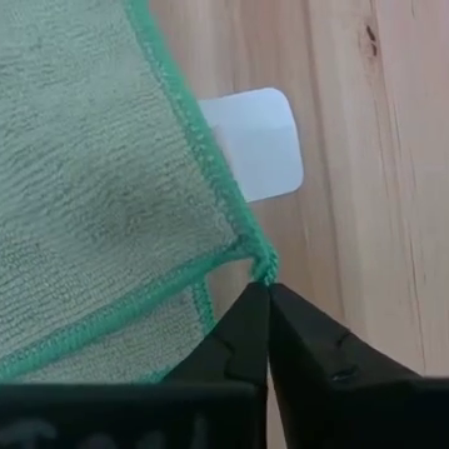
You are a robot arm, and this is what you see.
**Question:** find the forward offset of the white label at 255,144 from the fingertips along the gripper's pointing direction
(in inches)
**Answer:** 1.5

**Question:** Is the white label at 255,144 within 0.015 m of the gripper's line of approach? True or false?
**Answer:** False.

